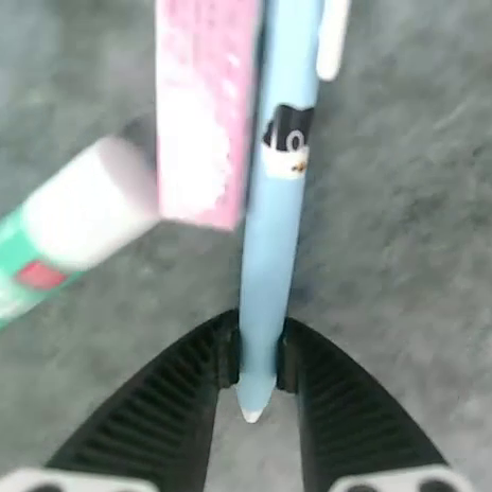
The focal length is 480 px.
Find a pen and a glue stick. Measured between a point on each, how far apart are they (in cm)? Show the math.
Pen: pixel (278, 190), depth ≈ 9.0 cm
Glue stick: pixel (47, 255), depth ≈ 9.9 cm
Gap across the image ≈ 4.9 cm
Depth gap = 9.9 - 9.0 = 0.9 cm
Distance = √(gap across the image² + depth gap²) = √(4.9² + 0.9²) = 5.0 cm
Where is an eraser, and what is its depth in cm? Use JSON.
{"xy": [206, 106], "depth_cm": 8.1}
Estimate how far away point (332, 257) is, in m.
0.114
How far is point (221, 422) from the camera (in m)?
0.144
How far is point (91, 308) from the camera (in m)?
0.127
